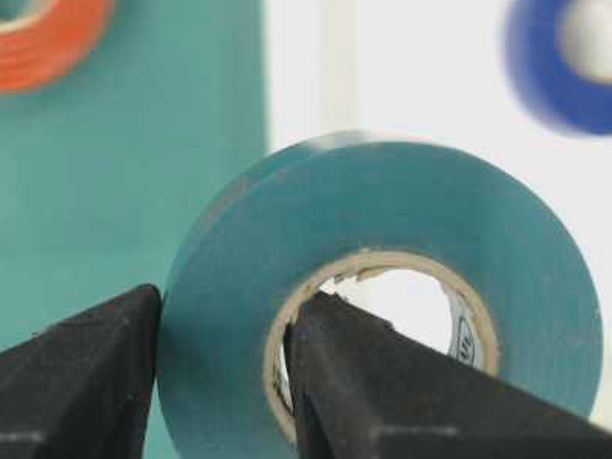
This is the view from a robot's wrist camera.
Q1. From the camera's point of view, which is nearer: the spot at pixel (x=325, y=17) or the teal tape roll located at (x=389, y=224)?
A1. The teal tape roll located at (x=389, y=224).

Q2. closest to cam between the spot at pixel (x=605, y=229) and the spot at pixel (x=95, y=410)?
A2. The spot at pixel (x=95, y=410).

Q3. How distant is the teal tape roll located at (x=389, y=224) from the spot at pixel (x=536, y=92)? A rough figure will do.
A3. 23 cm.

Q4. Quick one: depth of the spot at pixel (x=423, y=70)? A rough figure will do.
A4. 37 cm.

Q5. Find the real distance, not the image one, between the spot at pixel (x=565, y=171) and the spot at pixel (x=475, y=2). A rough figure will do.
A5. 7 cm.

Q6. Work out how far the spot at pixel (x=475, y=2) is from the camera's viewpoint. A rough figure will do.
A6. 37 cm.

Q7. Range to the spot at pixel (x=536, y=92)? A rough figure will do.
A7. 36 cm.

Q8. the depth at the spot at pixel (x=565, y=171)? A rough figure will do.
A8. 38 cm.

